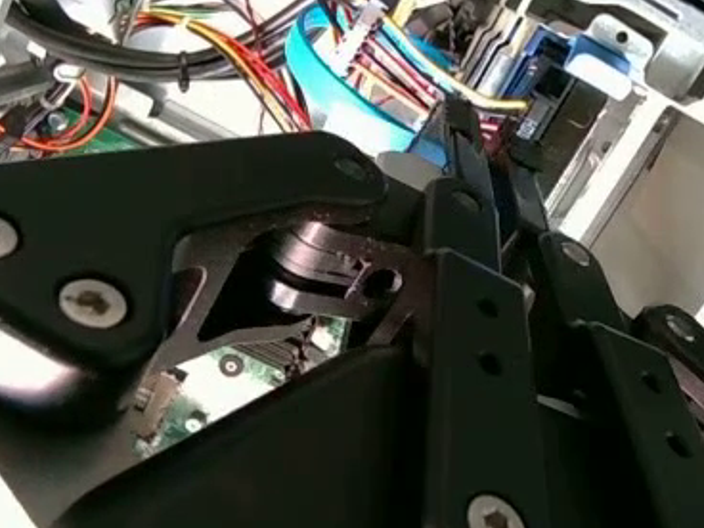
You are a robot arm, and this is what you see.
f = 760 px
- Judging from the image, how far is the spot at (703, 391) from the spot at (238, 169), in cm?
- around 7.6 cm
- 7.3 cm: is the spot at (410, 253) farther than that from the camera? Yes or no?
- yes
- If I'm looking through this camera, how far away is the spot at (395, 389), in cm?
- around 8.5 cm
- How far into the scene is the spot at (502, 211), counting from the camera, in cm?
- around 14.1 cm
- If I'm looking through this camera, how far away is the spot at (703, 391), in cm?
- around 11.1 cm
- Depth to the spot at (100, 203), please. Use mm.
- around 84 mm
